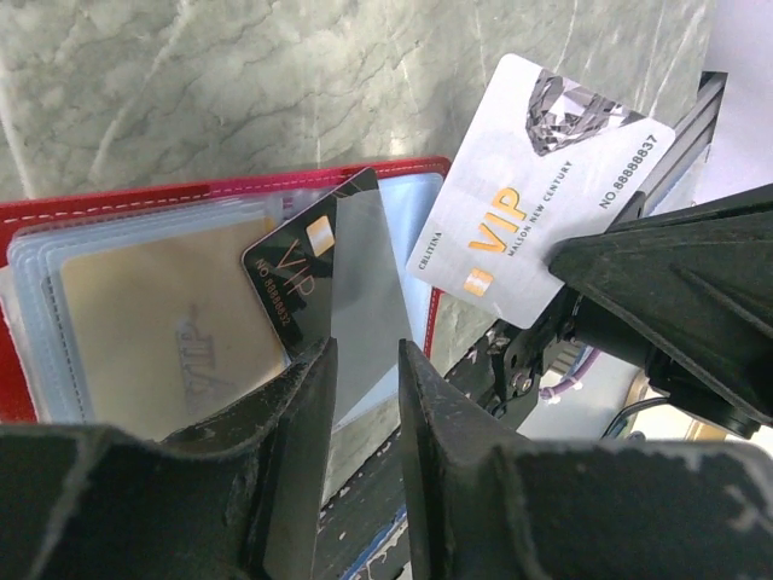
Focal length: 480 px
> Estimate how far from the lens the dark VIP card near (x=288, y=266) is. No need to be exact.
Looks like 14 cm.
> From where this photo was taken, how far away is the white card near (x=553, y=157)? No need to be exact.
I'd say 14 cm.
> real length of the white card near (x=553, y=157)? No need to be exact.
Looks like 8 cm.
> Ignore everything else; how wide is the white card near (x=553, y=157)? No need to be exact.
The white card near (x=553, y=157): about 5 cm.
